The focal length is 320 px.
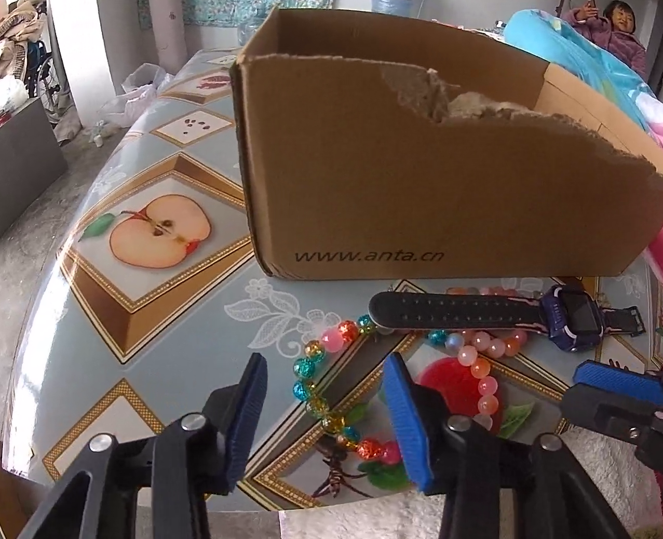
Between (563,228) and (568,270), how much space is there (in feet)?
0.183

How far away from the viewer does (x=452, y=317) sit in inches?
5.81

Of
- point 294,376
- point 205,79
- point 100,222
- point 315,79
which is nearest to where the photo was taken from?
point 315,79

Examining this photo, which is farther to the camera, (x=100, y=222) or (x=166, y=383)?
(x=100, y=222)

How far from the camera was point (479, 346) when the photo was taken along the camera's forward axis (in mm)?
146

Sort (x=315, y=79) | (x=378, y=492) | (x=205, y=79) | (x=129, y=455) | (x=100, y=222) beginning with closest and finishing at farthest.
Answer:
(x=129, y=455) < (x=315, y=79) < (x=378, y=492) < (x=100, y=222) < (x=205, y=79)

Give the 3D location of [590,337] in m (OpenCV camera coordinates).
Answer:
(0.154, 0.037, 0.140)

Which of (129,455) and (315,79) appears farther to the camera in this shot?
(315,79)

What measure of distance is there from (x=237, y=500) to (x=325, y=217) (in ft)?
0.407

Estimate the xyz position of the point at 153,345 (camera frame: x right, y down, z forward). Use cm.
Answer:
(-8.7, 3.6, 13.5)

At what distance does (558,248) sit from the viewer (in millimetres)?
161

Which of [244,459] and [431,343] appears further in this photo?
[431,343]

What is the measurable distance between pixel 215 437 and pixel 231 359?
71mm

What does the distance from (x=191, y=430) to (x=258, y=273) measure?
110 millimetres

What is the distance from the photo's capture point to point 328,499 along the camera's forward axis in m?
0.104

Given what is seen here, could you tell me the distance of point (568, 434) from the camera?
11.9cm

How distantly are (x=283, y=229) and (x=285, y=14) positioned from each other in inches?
9.45

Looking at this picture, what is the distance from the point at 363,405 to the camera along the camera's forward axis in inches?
5.14

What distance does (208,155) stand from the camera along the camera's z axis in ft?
0.782

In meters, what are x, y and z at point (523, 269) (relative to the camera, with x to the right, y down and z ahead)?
(0.121, -0.002, 0.175)

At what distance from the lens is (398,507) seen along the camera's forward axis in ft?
0.388

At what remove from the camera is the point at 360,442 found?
0.386 ft

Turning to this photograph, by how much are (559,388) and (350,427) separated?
121mm
